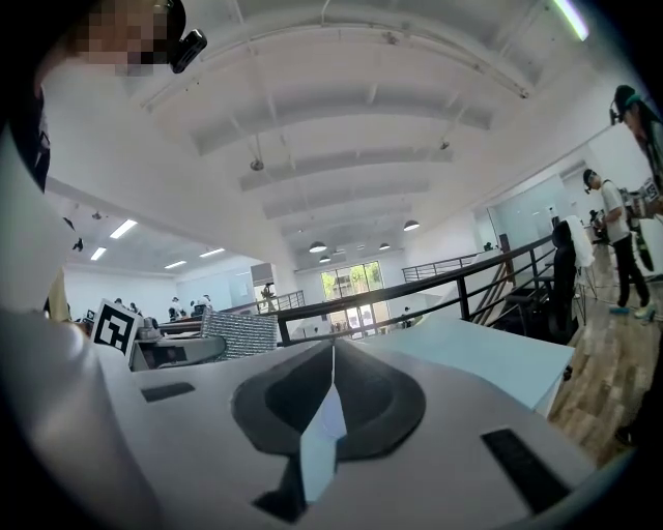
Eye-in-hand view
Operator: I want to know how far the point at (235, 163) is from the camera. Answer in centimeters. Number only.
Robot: 242
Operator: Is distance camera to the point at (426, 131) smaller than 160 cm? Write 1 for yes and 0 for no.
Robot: 0
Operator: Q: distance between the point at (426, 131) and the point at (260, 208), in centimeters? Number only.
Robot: 453
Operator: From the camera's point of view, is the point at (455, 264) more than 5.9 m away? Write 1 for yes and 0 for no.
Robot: 0
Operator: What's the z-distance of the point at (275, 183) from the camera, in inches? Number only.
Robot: 132
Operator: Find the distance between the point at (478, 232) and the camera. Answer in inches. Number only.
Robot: 136
